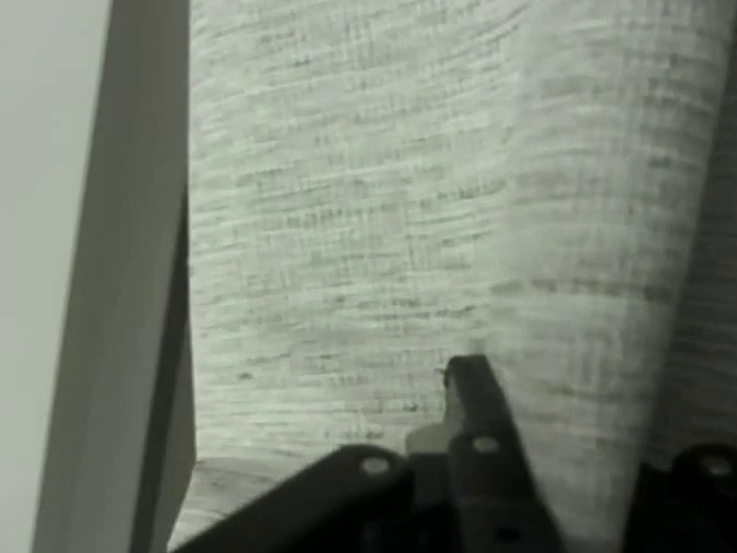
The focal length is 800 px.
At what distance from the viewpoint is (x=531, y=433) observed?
11.7 centimetres

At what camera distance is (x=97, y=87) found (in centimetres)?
121.7

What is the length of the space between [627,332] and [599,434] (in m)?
0.015

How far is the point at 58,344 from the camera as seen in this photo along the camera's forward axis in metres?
1.219

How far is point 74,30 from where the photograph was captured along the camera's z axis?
1206 mm

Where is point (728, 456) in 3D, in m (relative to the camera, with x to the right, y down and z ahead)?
(0.054, 0.027, 0.122)

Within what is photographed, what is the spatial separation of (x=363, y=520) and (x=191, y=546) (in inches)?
0.97

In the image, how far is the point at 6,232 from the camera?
3.910ft

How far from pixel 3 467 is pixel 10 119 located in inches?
20.83

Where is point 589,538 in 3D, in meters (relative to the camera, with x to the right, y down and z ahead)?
(0.030, 0.036, 0.111)

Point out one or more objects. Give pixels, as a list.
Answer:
- curtain [343,185]

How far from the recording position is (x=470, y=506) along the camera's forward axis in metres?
0.103

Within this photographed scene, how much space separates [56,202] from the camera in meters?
1.209

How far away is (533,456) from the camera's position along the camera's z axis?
11.6cm
